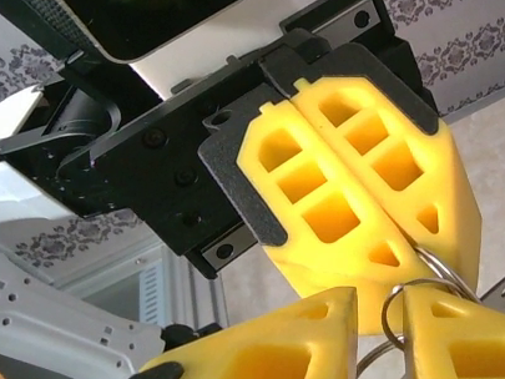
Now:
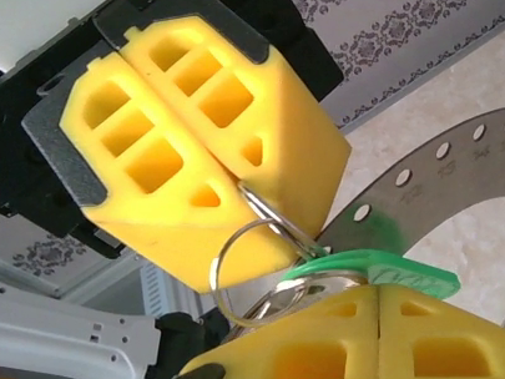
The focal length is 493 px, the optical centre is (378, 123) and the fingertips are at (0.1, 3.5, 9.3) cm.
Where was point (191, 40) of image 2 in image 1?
[361, 100]
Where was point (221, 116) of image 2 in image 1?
[391, 177]
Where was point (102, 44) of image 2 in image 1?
[267, 88]
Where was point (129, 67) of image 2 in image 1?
[301, 118]
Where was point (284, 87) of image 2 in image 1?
[454, 161]
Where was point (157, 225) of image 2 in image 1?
[336, 274]
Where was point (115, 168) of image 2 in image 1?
[293, 213]
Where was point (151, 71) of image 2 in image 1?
[323, 125]
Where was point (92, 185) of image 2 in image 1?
[272, 225]
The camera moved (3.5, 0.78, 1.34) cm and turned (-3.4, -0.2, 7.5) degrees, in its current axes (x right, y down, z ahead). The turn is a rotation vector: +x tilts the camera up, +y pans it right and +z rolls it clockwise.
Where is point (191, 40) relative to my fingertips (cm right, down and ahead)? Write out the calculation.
In image 1: (361, 100)
Lens distortion: small
With the camera's turn undone = (361, 100) rotated by (3.4, 0.2, -7.5) degrees = (358, 73)
Shift in x = 358 − 191 = 167 px
Pixels from centre = 358 − 378 = -20 px
Depth = (focal length × move right − pixels from centre × move ahead) / shift = (493 × 3.5 − (-20) × 1.34) / 167 = (1725.5 − (-26.8)) / 167 = 1752.3 / 167 = 10.5 cm
Right of the camera = (x − centre x) × depth / focal length = (191 − 378) × 10.5 / 493 = -4.0 cm
Down from the camera = (y − centre y) × depth / focal length = (40 − 123) × 10.5 / 493 = -1.8 cm
From the fingertips = (right, down, depth) − fingertips = (-4.0, -1.8, 10.5) − (0.1, 3.5, 9.3) = (-4.1, -5.3, 1.2) cm
Between the fingers? no
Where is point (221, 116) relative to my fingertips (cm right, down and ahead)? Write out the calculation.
In image 1: (391, 177)
Lens distortion: small
With the camera's turn undone = (391, 177) rotated by (3.4, 0.2, -7.5) degrees = (398, 145)
Shift in x = 398 − 221 = 177 px
Pixels from centre = 398 − 378 = 20 px
Depth = (focal length × move right − pixels from centre × move ahead) / shift = (493 × 3.5 − 20 × 1.34) / 177 = (1725.5 − 26.8) / 177 = 1698.7 / 177 = 9.6 cm
Right of the camera = (x − centre x) × depth / focal length = (221 − 378) × 9.6 / 493 = -3.1 cm
Down from the camera = (y − centre y) × depth / focal length = (116 − 123) × 9.6 / 493 = -0.1 cm
From the fingertips = (right, down, depth) − fingertips = (-3.1, -0.1, 9.6) − (0.1, 3.5, 9.3) = (-3.2, -3.6, 0.3) cm
Between the fingers? no
